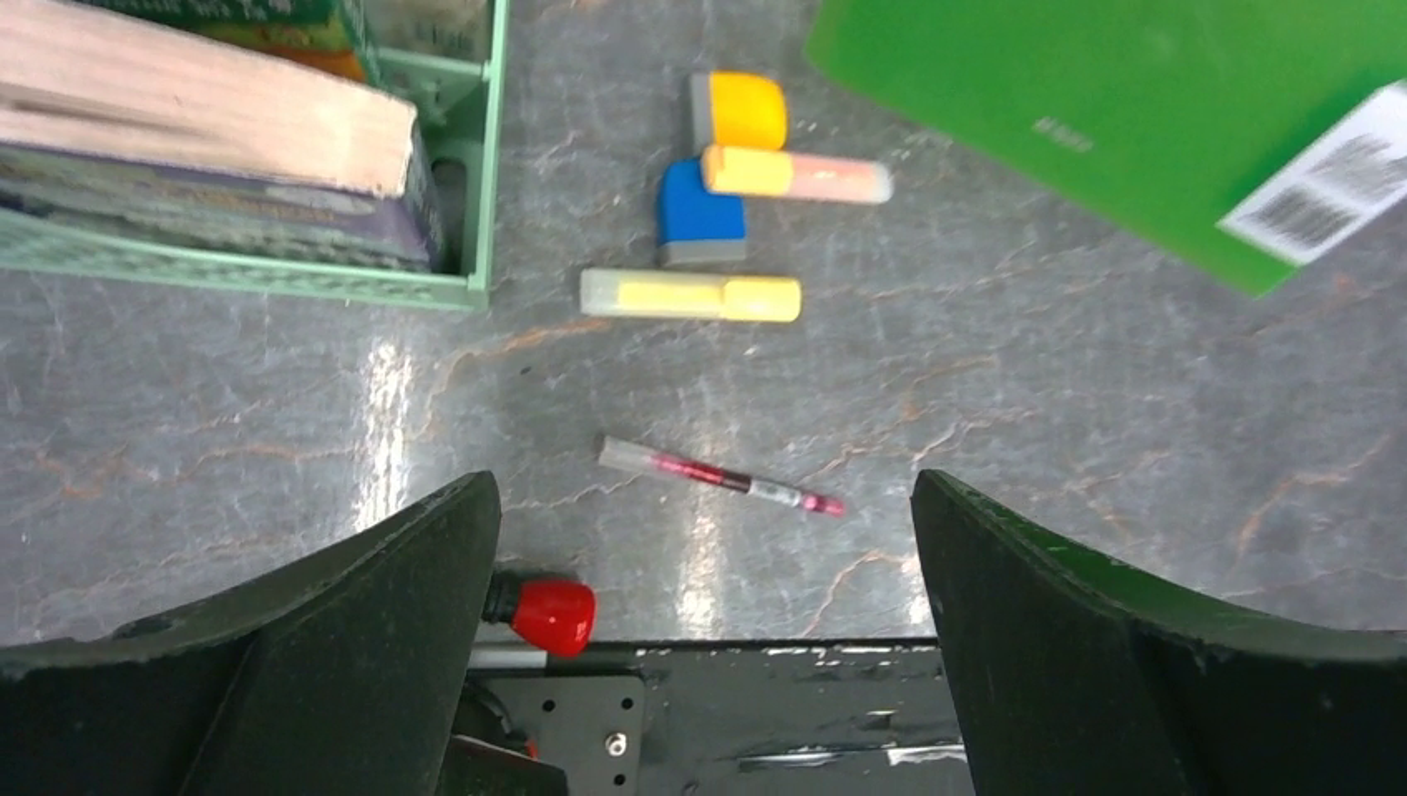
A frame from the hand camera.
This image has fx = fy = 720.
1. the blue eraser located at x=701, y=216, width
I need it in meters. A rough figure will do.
0.04 meters
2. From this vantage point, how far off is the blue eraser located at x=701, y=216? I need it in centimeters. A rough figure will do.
36 centimeters
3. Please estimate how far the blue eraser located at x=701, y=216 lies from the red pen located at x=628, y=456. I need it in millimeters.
128 millimeters
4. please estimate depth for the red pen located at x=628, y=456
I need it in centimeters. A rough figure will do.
37 centimeters
